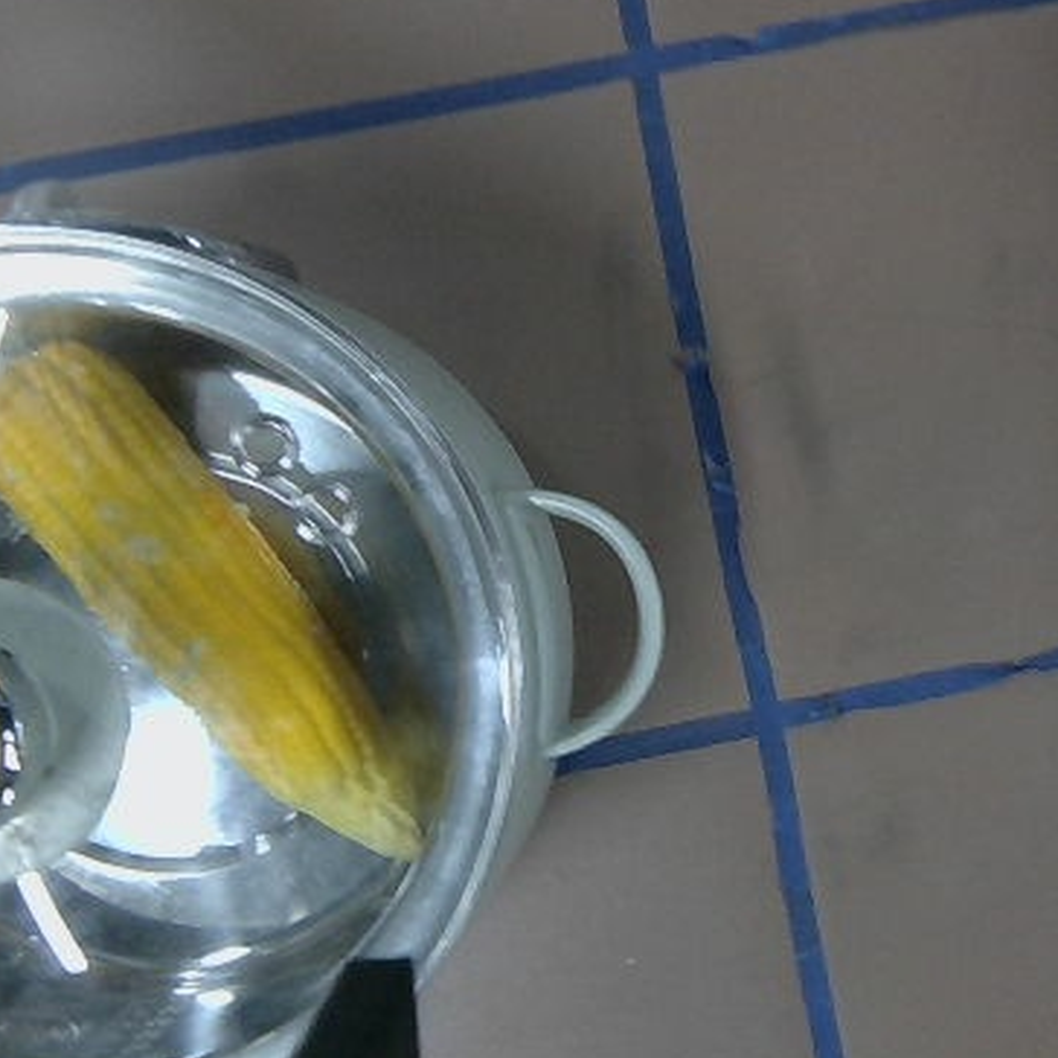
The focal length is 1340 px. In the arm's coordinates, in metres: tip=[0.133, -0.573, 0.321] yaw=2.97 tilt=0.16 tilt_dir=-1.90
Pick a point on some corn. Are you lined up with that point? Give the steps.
Corn: at (82, 454)
Going straight down, the gripper lands at: (735, 718)
Error right in the picture ≈ -0.184 m
Error up in the picture ≈ 0.088 m
Picture right, in the arm's axes = (cos(yaw), sin(yaw)) = (cos(2.97), sin(2.97)) = (-0.985, 0.171)
Picture up, in the arm's axes = (-sin(yaw), cos(yaw)) = (-0.171, -0.985)
Move = error right * picture right + error up * picture up = -0.184 * (-0.985, 0.171) + 0.088 * (-0.171, -0.985) = (0.166, -0.118) m
New position = tip + move = (0.133, -0.573) + (0.166, -0.118) = (0.299, -0.691) m
Distance to move = sqrt(0.166^2 + (-0.118)^2) = 0.204 m
Lined up (within 0.02 m)? 0.204 >= 0.02, so no
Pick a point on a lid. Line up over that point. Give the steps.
Lid: at (146, 643)
Going straight down, the gripper lands at: (735, 718)
Error right in the picture ≈ -0.168 m
Error up in the picture ≈ 0.035 m
Picture right, in the arm's axes = (cos(yaw), sin(yaw)) = (cos(2.97), sin(2.97)) = (-0.985, 0.171)
Picture up, in the arm's axes = (-sin(yaw), cos(yaw)) = (-0.171, -0.985)
Move = error right * picture right + error up * picture up = -0.168 * (-0.985, 0.171) + 0.035 * (-0.171, -0.985) = (0.159, -0.063) m
New position = tip + move = (0.133, -0.573) + (0.159, -0.063) = (0.292, -0.636) m
Distance to move = sqrt(0.159^2 + (-0.063)^2) = 0.171 m
Lined up to begin with (within 0.02 m)? 0.171 >= 0.02, so no
